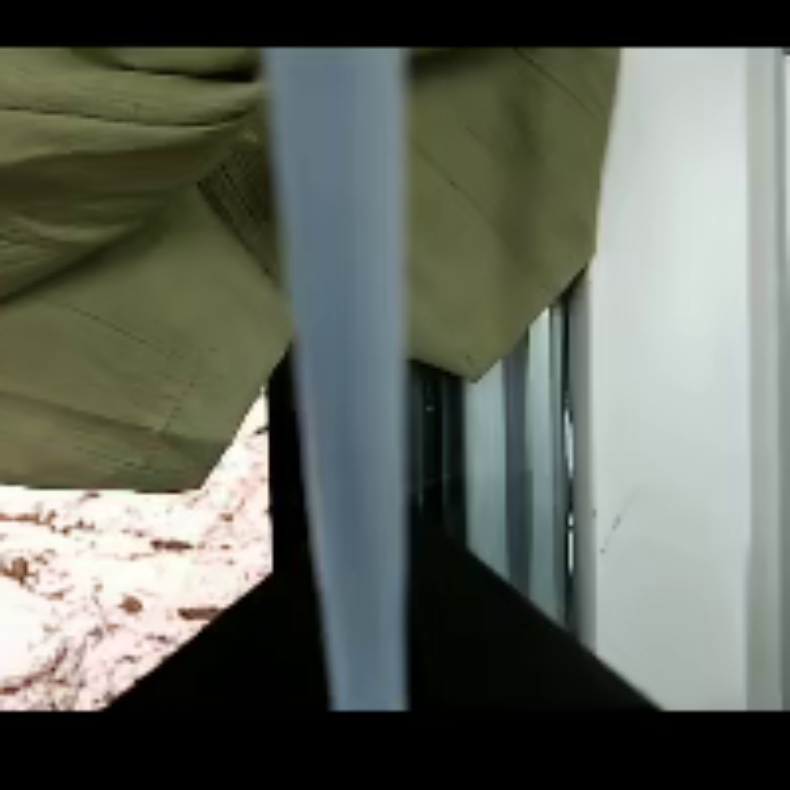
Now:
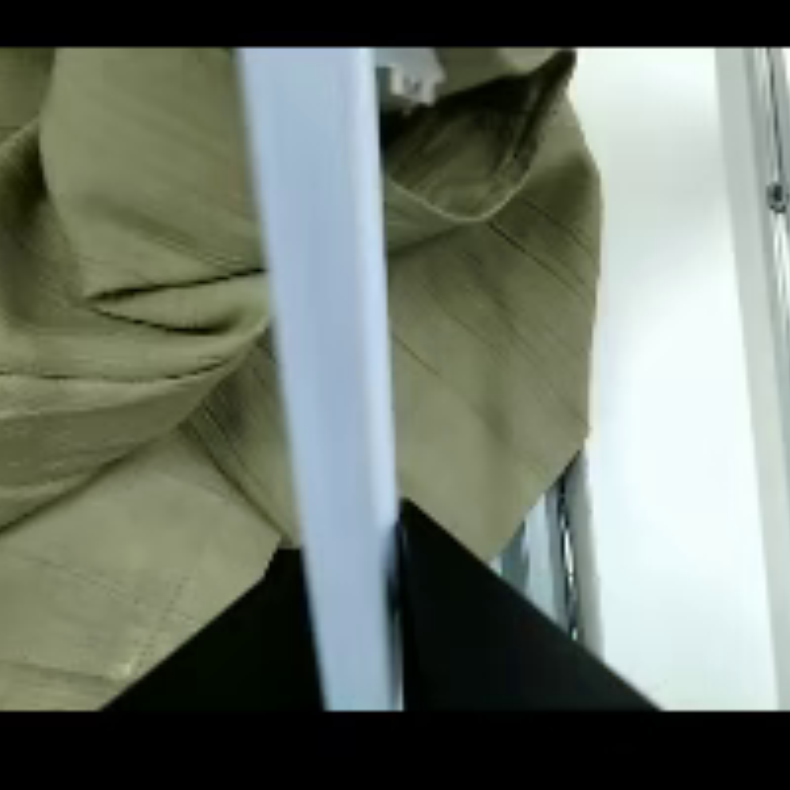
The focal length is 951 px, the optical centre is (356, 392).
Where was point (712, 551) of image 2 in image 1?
[702, 374]
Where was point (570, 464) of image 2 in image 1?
[574, 280]
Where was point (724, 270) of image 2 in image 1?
[735, 109]
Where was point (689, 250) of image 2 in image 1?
[702, 87]
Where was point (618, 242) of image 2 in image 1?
[635, 74]
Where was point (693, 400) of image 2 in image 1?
[695, 232]
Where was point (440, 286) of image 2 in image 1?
[463, 100]
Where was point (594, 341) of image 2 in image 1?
[605, 167]
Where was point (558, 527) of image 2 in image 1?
[560, 346]
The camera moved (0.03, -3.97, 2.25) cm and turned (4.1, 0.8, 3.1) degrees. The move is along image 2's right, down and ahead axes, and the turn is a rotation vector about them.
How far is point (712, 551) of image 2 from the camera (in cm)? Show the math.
Match in image 1: (702, 374)
Lens distortion: small
Corrected for the turn = (702, 374) rotated by (-4.1, -0.8, -3.1) degrees = (688, 424)
Parallax in y = 424 - 551 = -127 px
Pixels from centre = 424 - 392 = 32 px
Depth = (focal length × move down - pixels from centre × move ahead) / parallax = (951 × (-3.97) - 32 × 2.25) / (-127) = (-3775.47 - 72) / (-127) = -3847.47 / (-127) = 30.3 cm
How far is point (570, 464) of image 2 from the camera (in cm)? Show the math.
Match in image 1: (574, 280)
Lens distortion: small
Corrected for the turn = (574, 280) rotated by (-4.1, -0.8, -3.1) degrees = (554, 338)
Parallax in y = 338 - 464 = -126 px
Pixels from centre = 338 - 392 = -54 px
Depth = (focal length × move down - pixels from centre × move ahead) / parallax = (951 × (-3.97) - (-54) × 2.25) / (-126) = (-3775.47 - (-121.5)) / (-126) = -3653.97 / (-126) = 29.0 cm
